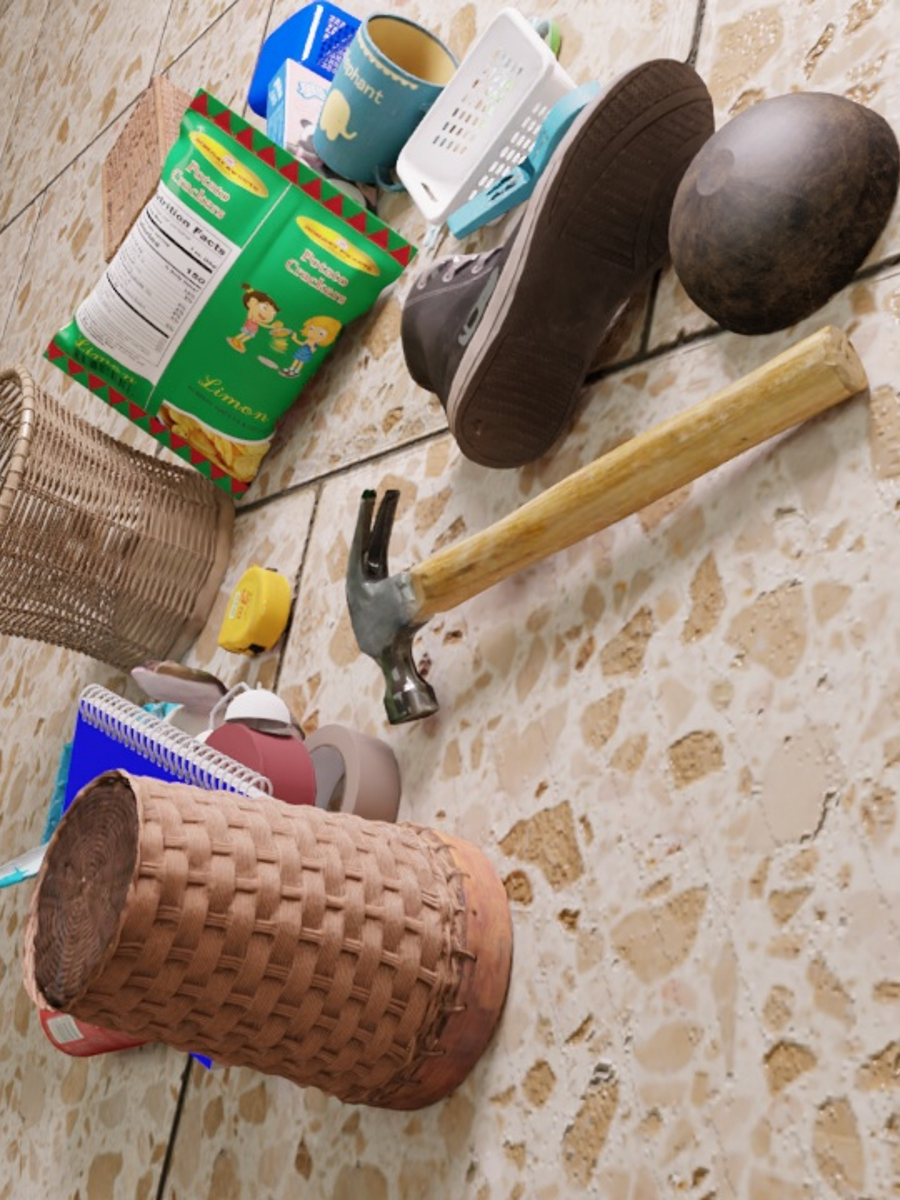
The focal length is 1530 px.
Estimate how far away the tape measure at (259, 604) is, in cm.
110.2
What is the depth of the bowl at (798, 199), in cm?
74.8
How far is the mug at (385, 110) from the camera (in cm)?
114.2
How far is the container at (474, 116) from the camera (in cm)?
99.9
